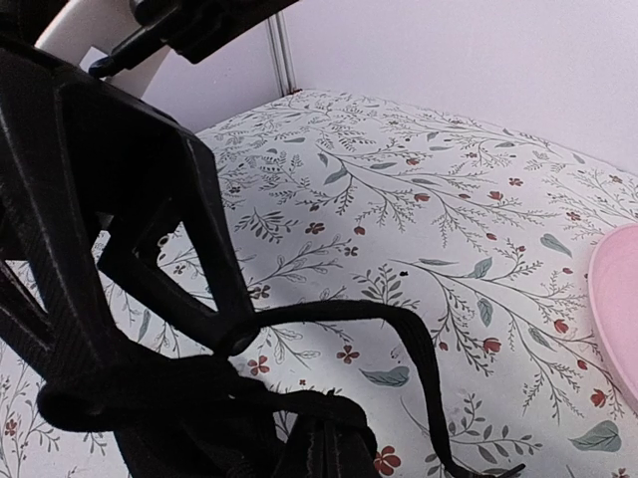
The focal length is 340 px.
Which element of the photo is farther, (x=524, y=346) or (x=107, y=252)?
(x=524, y=346)

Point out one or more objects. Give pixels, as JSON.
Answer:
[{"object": "loose lace", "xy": [349, 307]}]

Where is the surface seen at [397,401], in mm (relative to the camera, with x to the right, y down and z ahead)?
(41, 88, 165)

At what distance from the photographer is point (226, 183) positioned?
0.39 m

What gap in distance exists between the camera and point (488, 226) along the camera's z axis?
263 mm

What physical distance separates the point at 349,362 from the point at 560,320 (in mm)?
143

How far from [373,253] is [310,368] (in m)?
0.11

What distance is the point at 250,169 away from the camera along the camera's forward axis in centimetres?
40.6

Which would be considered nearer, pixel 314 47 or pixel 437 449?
pixel 437 449

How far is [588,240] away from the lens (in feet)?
0.75

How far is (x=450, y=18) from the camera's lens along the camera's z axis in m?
0.39

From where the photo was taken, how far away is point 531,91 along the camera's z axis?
0.36m

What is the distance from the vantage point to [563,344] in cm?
16.7

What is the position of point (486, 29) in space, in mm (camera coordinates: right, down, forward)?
(222, -277, 357)

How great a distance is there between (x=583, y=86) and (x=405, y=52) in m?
0.28

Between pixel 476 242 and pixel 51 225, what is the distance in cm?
26.6

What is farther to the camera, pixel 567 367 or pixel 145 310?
pixel 145 310

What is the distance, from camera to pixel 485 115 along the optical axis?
43.2 cm
